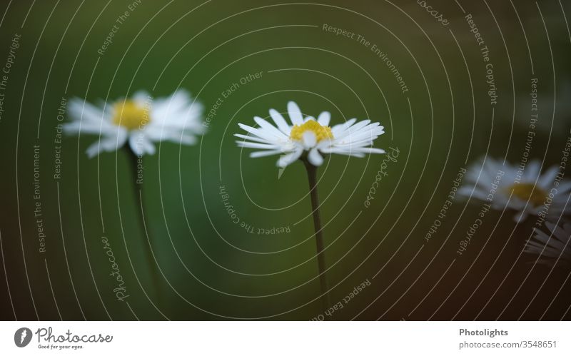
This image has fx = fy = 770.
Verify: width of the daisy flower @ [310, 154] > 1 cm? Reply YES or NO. YES
